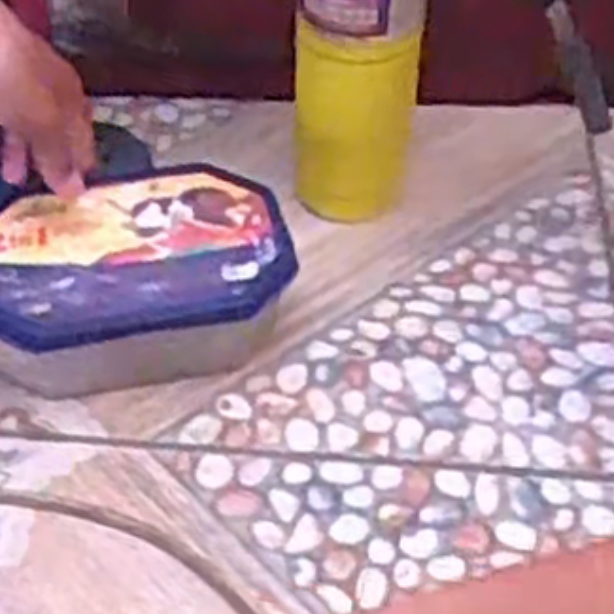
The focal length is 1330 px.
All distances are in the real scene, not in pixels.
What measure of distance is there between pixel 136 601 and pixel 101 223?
8.72 inches

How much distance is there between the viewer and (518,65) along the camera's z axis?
924mm

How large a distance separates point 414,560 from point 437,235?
0.249 metres

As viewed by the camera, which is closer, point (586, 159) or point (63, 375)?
point (63, 375)

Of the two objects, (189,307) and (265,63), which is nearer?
(189,307)

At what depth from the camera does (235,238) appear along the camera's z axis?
2.488 feet

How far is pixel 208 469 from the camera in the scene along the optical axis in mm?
720

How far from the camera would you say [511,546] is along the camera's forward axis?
694 millimetres

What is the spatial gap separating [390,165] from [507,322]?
0.404ft

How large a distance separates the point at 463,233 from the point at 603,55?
0.579 ft

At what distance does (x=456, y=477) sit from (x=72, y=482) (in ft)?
0.666

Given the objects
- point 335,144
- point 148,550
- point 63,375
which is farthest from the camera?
point 335,144

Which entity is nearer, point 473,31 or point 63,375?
point 63,375

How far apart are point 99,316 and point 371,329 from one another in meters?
0.172

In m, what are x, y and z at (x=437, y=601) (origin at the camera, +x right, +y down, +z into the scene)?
(0.038, 0.087, 0.406)

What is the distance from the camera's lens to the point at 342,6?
2.472 ft

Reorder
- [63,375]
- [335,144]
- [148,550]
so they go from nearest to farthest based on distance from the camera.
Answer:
[148,550], [63,375], [335,144]

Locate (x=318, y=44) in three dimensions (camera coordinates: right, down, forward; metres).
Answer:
(0.007, -0.156, 0.787)

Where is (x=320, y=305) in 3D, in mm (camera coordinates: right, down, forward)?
(8, -1, 810)

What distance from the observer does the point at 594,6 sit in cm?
89.9

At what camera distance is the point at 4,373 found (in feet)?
2.476

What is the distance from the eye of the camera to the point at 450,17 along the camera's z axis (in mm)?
899

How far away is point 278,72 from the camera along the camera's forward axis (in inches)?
36.84
